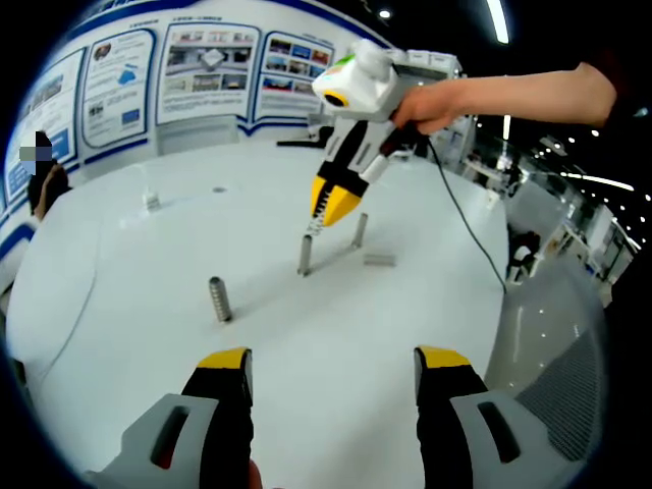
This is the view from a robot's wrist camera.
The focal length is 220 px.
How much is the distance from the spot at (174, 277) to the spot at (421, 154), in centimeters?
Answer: 231.7
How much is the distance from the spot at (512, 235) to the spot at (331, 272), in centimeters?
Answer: 120.3
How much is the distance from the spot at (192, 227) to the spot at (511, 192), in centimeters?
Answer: 608.4
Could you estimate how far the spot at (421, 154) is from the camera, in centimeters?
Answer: 195.5
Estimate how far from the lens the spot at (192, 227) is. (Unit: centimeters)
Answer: 31.7
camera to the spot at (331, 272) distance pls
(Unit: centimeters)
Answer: 29.4
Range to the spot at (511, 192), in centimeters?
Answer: 382.3
